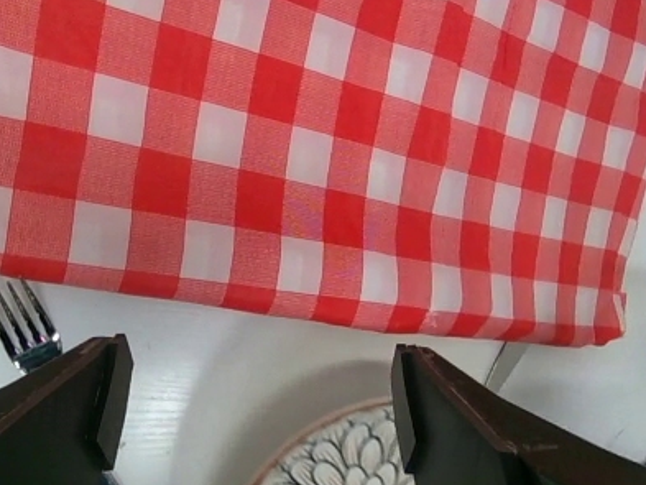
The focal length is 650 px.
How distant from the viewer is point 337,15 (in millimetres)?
380

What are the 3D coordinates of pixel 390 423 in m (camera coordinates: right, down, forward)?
(0.044, 0.118, 0.417)

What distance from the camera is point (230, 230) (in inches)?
14.14

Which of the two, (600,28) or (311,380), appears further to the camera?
(600,28)

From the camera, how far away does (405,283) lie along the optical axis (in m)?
0.423

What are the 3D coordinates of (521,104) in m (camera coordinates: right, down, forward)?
(0.138, -0.096, 0.466)

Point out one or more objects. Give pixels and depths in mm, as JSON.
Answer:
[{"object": "fork", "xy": [23, 329], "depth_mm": 321}, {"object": "cloth", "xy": [299, 97], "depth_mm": 376}]

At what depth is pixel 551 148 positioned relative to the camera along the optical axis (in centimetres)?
49.1

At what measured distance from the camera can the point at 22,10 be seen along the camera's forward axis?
0.294 meters

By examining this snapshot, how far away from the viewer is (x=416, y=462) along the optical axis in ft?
0.434

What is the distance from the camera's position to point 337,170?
1.295ft

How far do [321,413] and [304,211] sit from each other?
0.452 feet

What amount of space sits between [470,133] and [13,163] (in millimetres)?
286

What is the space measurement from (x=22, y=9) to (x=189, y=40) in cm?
8.2

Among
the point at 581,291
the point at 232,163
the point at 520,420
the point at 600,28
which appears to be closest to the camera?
the point at 520,420

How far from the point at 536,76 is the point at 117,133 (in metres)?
0.298

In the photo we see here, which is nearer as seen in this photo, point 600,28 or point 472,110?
point 472,110

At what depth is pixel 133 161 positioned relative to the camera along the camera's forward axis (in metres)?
0.330
